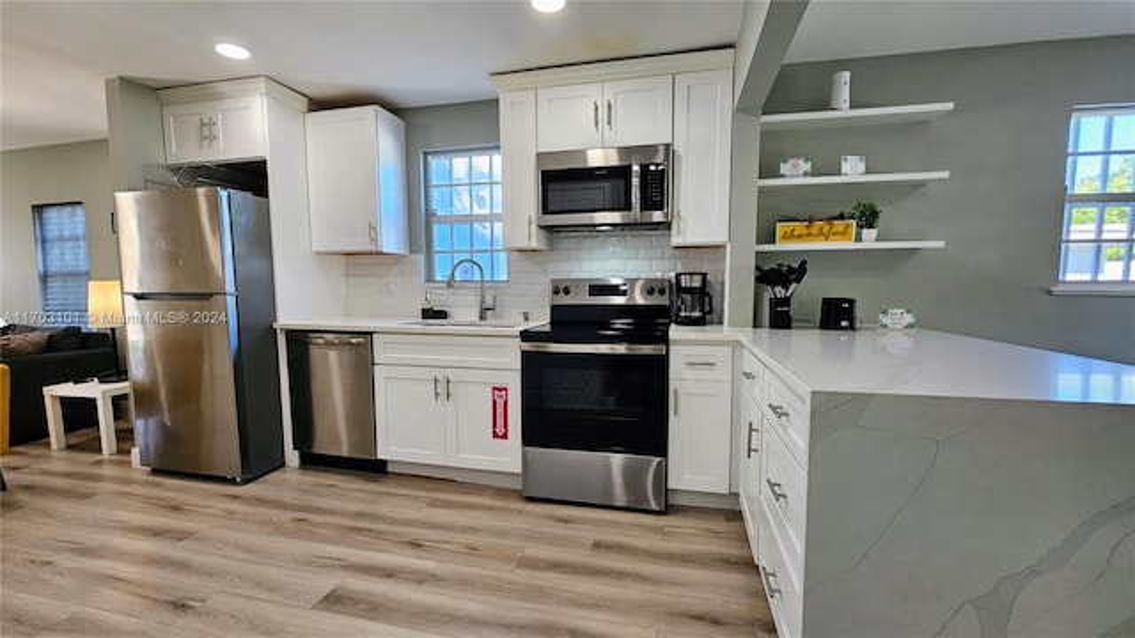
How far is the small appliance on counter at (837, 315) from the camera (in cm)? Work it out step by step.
Edges: (819, 313), (856, 313)
True size ≈ 18.6 cm
Size in pixels = 856 - 819 = 37 px
Focal length ≈ 470 px
Distance = focal length * true size / size in pixels = 470 * 18.6 / 37 = 236.3 cm
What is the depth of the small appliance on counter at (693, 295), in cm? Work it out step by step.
Edges: (693, 271), (693, 325)
True size ≈ 31.1 cm
Size in pixels = 325 - 271 = 54 px
Distance = focal length * true size / size in pixels = 470 * 31.1 / 54 = 270.7 cm
